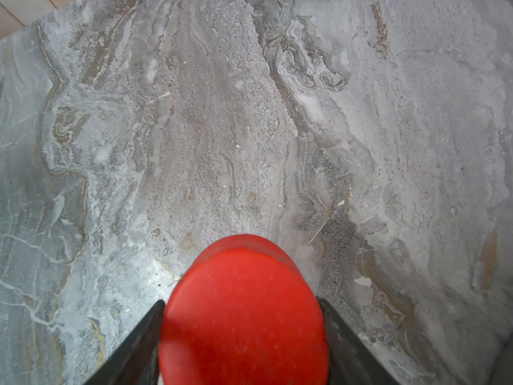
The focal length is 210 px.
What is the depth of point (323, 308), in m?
0.084
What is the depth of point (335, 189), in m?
0.197
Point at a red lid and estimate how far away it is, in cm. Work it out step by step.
Position in the image: (243, 332)
Endpoints: (165, 310), (320, 309)
Size in the image = √((320 - 165)² + (310 - 309)²) = 155 px
Actual size ≈ 5.4 cm
Distance from the camera = focal length · actual size / size in the image = 210 · 5.4 / 155 = 7.3 cm
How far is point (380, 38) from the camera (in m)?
0.229
